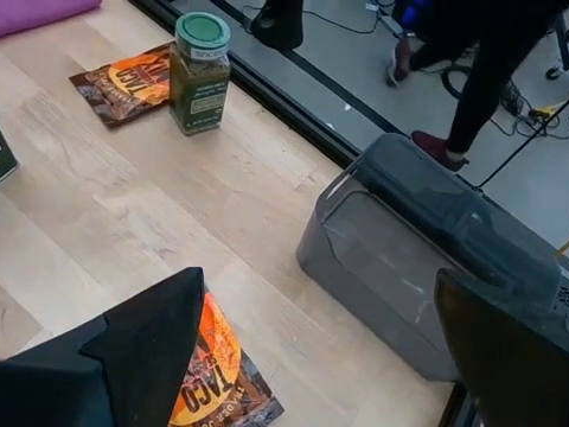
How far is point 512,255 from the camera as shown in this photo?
34.1 centimetres

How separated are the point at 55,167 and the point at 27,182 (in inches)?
0.97

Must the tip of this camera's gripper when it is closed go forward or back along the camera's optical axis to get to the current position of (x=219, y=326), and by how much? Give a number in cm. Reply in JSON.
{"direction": "forward", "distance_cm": 18.9}

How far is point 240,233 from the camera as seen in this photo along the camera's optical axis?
35.4 centimetres

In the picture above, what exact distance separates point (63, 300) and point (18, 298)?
3.0 centimetres

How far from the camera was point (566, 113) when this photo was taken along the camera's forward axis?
2.297 m

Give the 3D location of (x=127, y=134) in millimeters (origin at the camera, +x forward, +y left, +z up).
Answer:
(373, 153, 77)

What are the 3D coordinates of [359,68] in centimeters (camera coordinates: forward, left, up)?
(198.7, -38.9, 75.1)

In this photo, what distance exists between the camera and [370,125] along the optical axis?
179.2 cm

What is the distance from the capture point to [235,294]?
0.323 meters

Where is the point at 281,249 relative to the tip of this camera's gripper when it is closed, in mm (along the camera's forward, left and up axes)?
(247, 13, -14)

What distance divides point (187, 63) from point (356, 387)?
303 millimetres

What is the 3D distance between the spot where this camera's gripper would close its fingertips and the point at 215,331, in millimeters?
207

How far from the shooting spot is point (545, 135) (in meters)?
2.127

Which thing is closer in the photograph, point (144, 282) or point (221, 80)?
point (144, 282)

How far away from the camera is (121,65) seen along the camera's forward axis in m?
0.403

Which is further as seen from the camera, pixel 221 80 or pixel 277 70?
pixel 277 70

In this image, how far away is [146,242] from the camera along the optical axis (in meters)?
0.325

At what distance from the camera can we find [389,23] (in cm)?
227.7

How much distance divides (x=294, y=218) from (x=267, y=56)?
1652 millimetres

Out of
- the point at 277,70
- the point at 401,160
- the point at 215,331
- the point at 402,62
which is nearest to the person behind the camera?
the point at 215,331

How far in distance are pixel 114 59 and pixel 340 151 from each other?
26.5 cm

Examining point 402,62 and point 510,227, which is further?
point 402,62

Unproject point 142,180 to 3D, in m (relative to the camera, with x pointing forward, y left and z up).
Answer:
(0.353, 0.131, 0.030)

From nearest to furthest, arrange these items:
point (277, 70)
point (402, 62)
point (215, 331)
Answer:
point (215, 331) < point (277, 70) < point (402, 62)

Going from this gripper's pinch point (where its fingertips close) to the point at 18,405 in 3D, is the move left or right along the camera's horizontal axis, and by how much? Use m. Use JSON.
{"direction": "left", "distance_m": 0.039}

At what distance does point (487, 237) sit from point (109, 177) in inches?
13.63
